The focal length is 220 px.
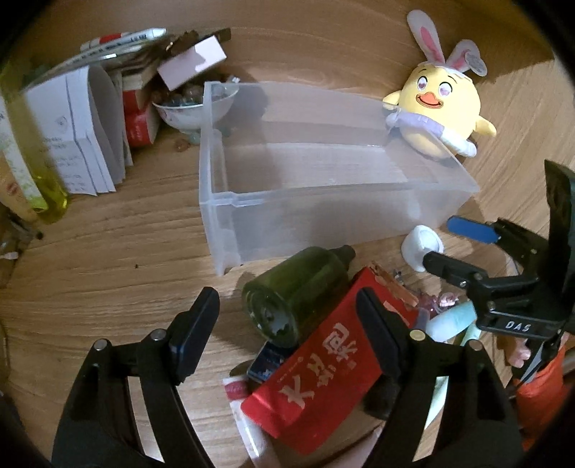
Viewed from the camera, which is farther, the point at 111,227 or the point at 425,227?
the point at 425,227

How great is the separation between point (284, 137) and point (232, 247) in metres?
0.17

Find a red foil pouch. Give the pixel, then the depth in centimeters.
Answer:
(323, 367), 10.9 centimeters

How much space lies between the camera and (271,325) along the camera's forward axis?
0.350 feet

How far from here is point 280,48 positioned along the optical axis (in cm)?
23.4

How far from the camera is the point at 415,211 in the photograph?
0.533 feet

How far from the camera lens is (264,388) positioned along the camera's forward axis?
0.10m

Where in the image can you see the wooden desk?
[108, 259]

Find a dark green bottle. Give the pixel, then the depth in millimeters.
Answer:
(298,292), 104 millimeters

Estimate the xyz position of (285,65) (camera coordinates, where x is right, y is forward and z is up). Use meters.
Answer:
(-0.003, 0.259, 0.247)

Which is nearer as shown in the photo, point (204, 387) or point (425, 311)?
point (204, 387)

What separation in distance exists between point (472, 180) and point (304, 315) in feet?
0.74

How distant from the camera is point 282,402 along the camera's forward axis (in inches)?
3.62

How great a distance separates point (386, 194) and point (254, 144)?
0.17 meters

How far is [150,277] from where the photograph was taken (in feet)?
0.45

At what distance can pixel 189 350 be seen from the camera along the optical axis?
6.6cm

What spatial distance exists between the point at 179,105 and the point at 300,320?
0.749 ft

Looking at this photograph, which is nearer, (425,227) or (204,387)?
(204,387)

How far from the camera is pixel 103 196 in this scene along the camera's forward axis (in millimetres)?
166

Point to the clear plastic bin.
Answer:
[323, 201]

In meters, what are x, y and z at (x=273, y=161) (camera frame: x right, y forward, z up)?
(-0.015, 0.228, 0.076)
